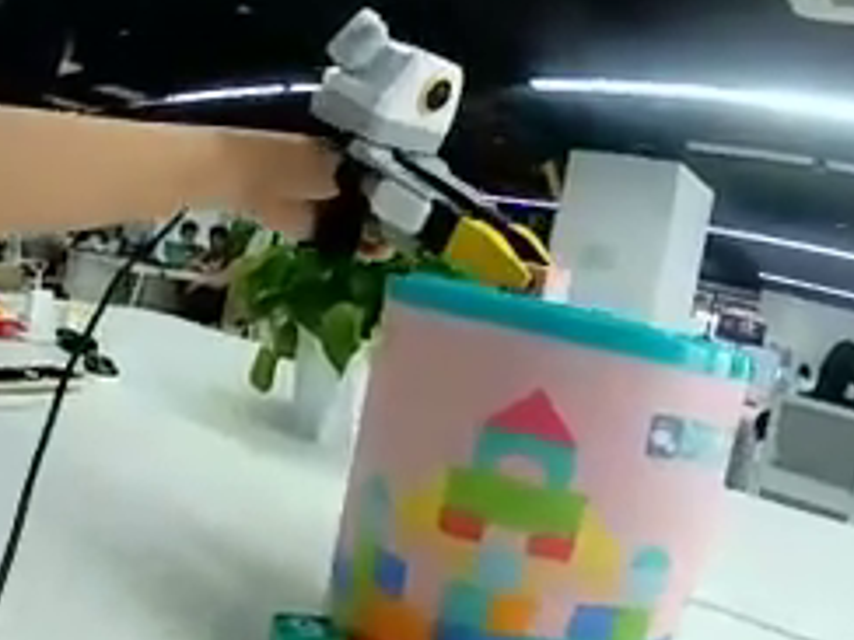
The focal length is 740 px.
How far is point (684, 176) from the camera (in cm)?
551.6
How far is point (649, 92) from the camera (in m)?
4.090
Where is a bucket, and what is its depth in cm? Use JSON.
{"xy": [533, 501], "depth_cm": 30.5}
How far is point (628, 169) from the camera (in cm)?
568.8
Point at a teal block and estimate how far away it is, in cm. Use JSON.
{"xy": [292, 634], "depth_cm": 32.1}
